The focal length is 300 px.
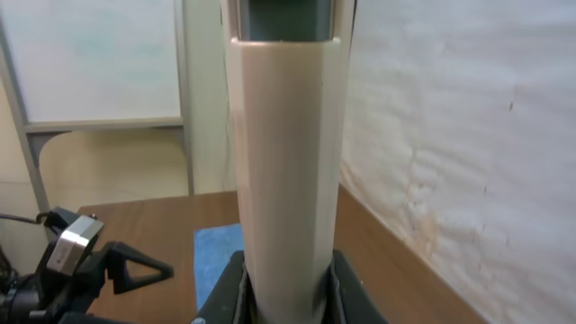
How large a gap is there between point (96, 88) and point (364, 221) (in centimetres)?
121.0

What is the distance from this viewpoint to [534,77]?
436 millimetres

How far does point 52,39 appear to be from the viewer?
1.13 m

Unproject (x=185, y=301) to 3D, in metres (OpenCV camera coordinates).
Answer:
(-0.185, 0.251, 0.539)

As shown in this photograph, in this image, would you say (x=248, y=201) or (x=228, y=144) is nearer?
(x=248, y=201)

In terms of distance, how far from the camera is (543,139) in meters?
0.43

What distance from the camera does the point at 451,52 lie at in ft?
1.86

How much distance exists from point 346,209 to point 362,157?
0.535 feet

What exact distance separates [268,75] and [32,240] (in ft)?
5.43

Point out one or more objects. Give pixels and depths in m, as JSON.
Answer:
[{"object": "pale framed panel", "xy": [99, 62], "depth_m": 1.210}]

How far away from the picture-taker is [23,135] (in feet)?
3.89

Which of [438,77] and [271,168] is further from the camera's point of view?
[438,77]

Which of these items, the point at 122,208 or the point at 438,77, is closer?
the point at 438,77

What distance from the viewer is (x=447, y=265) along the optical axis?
601 millimetres

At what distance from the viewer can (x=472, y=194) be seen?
0.54 m

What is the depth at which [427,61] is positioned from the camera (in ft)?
2.06

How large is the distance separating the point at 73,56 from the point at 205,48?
520 millimetres

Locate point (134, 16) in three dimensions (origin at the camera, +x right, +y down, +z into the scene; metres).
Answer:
(-0.609, -0.593, 1.175)
